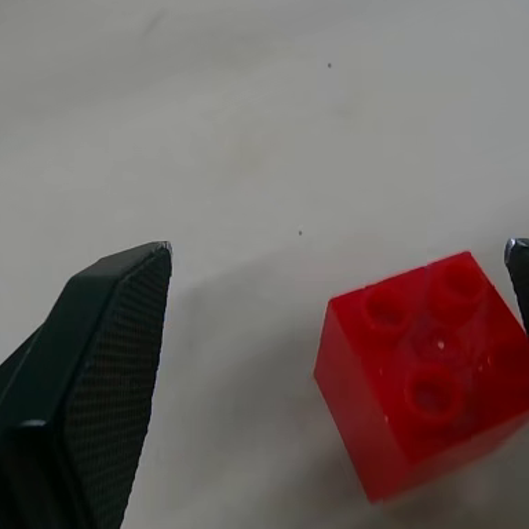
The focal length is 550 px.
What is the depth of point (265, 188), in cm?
15.3
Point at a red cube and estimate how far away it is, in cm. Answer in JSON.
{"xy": [430, 371], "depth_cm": 9.0}
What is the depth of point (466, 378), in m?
0.091
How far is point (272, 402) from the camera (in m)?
0.115
